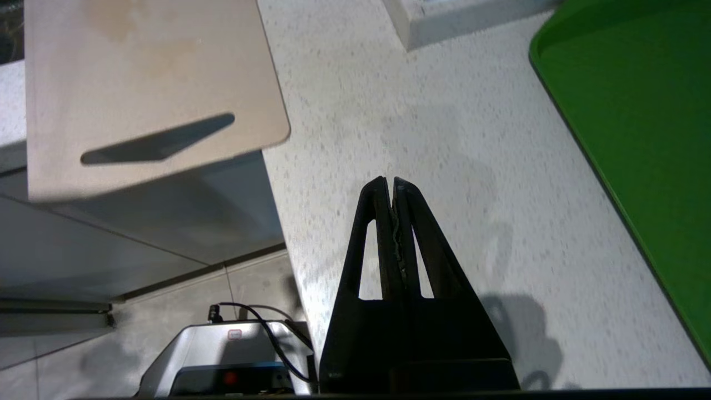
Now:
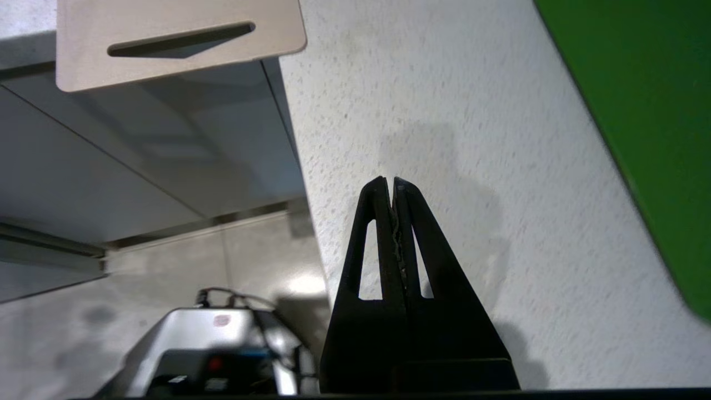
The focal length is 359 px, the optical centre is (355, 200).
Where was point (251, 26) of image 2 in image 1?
[230, 117]
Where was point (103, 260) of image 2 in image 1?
[110, 313]
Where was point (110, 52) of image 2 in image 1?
[83, 160]
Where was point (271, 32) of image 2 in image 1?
[252, 123]
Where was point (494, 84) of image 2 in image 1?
[496, 162]
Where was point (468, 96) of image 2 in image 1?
[469, 179]
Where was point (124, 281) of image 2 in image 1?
[131, 332]
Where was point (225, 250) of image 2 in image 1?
[232, 294]
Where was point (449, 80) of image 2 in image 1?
[446, 163]
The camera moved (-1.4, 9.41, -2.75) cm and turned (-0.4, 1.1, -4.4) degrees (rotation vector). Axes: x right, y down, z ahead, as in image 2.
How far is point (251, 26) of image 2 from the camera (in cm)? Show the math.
Match in image 1: (230, 117)
Lens distortion: small
Corrected for the turn = (230, 117) rotated by (0.4, -1.1, 4.4) degrees = (229, 104)
Parallax in y = 104 - 26 = 78 px
Pixels from centre = 104 - 200 = -96 px
Depth = (focal length · move down - pixels from centre · move ahead) / parallax = (359 · 9.41 - (-96) · (-2.75)) / 78 = (3378.19 - 264) / 78 = 3114.19 / 78 = 39.9 cm
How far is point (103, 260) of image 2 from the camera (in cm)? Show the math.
Match in image 1: (110, 313)
Lens distortion: small
Corrected for the turn = (110, 313) rotated by (0.4, -1.1, 4.4) degrees = (92, 292)
Parallax in y = 292 - 260 = 32 px
Pixels from centre = 292 - 200 = 92 px
Depth = (focal length · move down - pixels from centre · move ahead) / parallax = (359 · 9.41 - 92 · (-2.75)) / 32 = (3378.19 - (-253)) / 32 = 3631.19 / 32 = 113.5 cm
